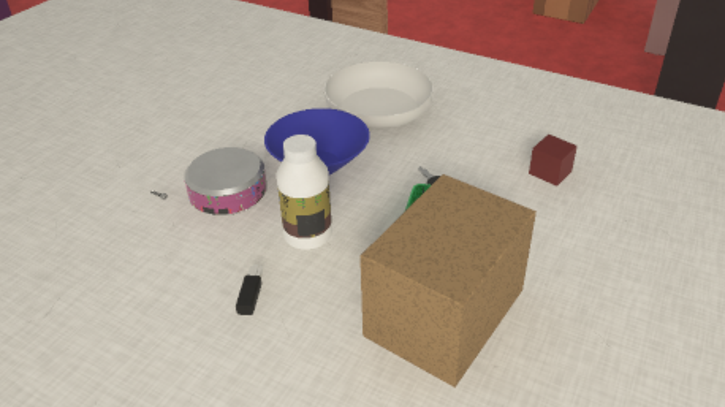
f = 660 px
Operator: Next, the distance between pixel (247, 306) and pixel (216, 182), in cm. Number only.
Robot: 16.0
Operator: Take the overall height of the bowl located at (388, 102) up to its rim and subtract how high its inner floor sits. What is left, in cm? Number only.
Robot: 3.0
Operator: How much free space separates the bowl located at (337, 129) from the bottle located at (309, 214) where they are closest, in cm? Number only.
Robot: 3.0
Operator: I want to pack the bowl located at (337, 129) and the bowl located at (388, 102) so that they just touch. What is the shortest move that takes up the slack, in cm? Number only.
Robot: 1.2
